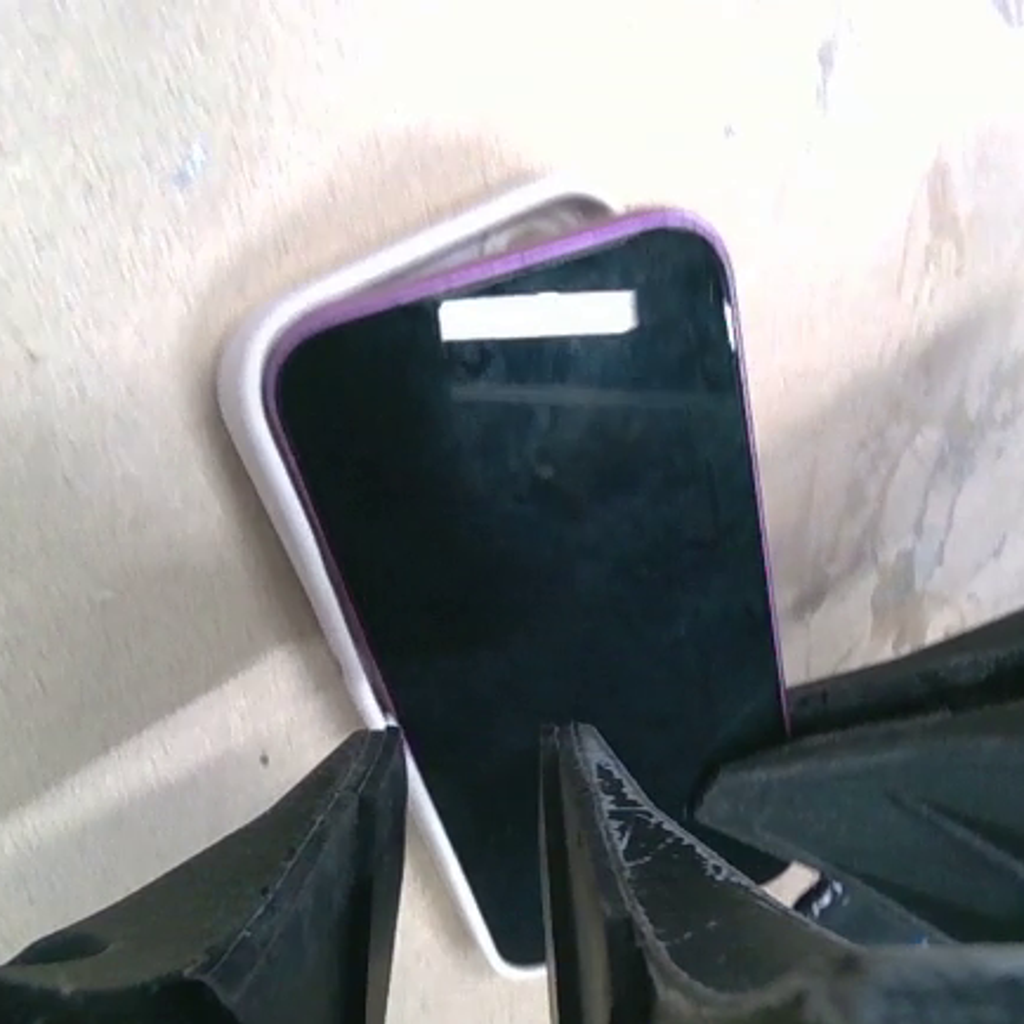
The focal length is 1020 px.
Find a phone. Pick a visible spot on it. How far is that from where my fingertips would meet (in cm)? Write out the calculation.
Where the fingertips would meet: pixel (476, 748), depth ≈ 14.8 cm
Phone: pixel (510, 411), depth ≈ 15.6 cm
Ahead = object depth - fingertip depth = 15.6 - 14.8 = 0.8 cm
Right of the fingertips ≈ 0.5 cm
Down from the fingertips ≈ -5.0 cm
Distance = √(ahead² + right² + down²) = √(0.8² + 0.5² + (-5.0)²) = 5.1 cm
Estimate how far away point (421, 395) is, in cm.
15.0
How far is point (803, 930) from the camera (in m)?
0.075
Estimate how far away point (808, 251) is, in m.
0.235
